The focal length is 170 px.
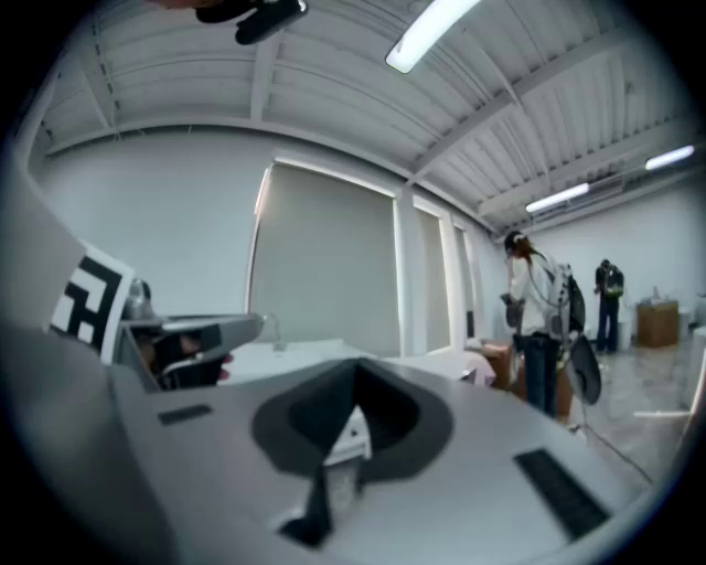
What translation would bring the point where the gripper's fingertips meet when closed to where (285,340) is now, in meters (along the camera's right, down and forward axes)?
(-0.585, 0.462, 1.152)

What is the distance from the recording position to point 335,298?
5.013 ft

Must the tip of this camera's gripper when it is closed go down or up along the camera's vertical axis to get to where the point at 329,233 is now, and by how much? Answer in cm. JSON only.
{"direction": "up", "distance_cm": 49.3}

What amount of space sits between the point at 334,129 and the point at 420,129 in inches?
36.70

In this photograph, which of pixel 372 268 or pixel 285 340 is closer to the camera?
pixel 285 340

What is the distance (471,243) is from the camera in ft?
9.14

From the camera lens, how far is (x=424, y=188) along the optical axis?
87.96 inches

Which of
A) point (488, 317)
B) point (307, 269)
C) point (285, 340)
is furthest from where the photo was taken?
point (488, 317)

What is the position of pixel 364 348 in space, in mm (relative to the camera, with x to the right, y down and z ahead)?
(73, 700, 1581)

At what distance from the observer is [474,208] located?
2.58m

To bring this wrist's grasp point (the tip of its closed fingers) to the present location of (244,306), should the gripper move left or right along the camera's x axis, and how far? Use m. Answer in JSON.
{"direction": "left", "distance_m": 0.792}

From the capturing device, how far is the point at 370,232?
6.033ft

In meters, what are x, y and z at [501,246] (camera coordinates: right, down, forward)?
(3.552, -0.771, 3.320)

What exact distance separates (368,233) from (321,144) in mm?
1160

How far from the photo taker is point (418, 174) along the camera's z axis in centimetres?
182.2

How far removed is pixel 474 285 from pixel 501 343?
136.5 cm

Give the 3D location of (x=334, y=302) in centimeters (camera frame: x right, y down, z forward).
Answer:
(-20.7, 23.1, 151.5)

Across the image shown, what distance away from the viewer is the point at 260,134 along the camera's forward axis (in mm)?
1232

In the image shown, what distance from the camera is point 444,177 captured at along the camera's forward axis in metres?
2.05

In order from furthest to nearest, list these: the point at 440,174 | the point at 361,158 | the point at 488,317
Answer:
the point at 488,317 > the point at 440,174 > the point at 361,158

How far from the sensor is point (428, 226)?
2.38 meters

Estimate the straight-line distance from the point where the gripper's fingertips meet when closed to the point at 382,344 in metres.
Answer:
1.73

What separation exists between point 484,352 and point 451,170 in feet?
7.77

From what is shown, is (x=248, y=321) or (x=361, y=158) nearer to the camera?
(x=248, y=321)

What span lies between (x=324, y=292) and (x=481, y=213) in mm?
3076

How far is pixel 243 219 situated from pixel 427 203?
2.34 metres

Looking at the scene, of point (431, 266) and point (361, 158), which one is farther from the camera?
point (431, 266)
